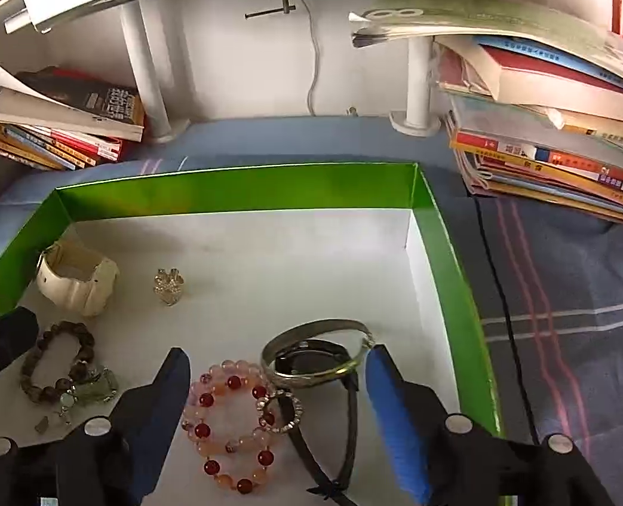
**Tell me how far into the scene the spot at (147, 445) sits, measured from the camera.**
70 mm

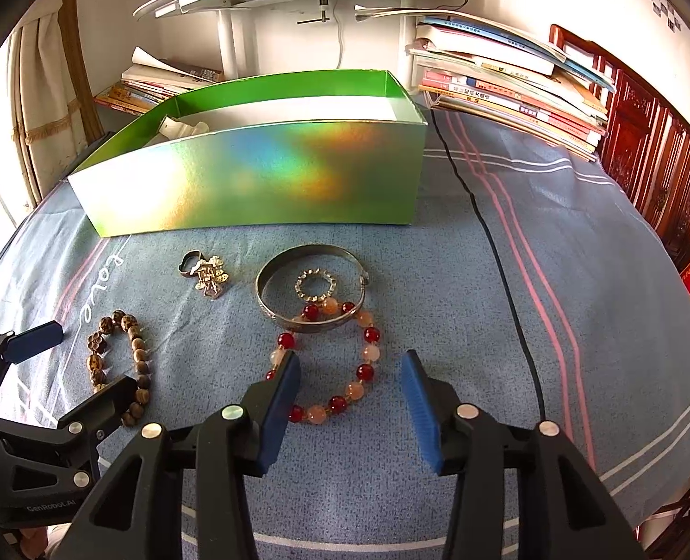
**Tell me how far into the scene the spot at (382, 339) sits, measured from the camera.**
136 mm

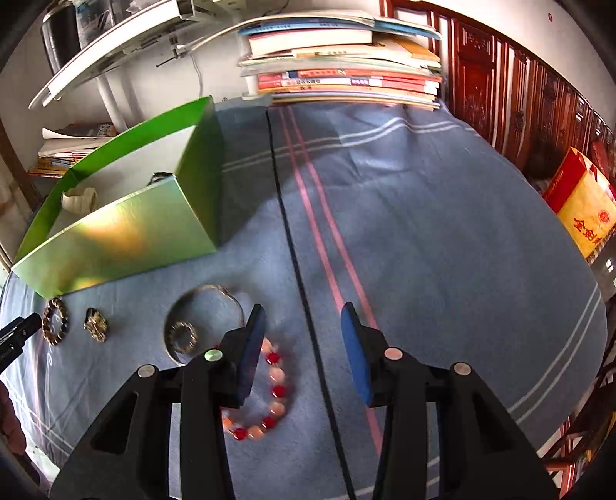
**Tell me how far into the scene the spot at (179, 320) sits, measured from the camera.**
142 mm

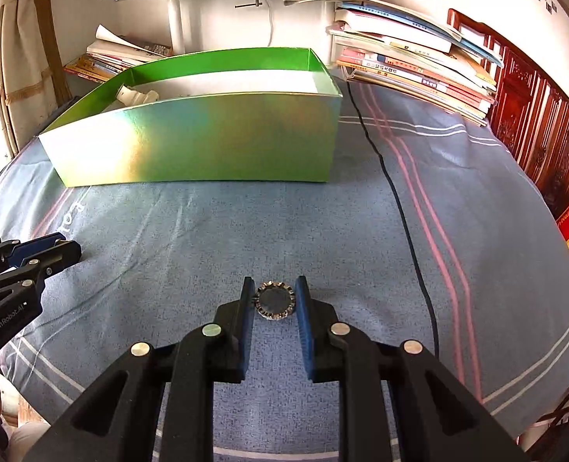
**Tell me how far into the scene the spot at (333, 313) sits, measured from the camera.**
94 mm

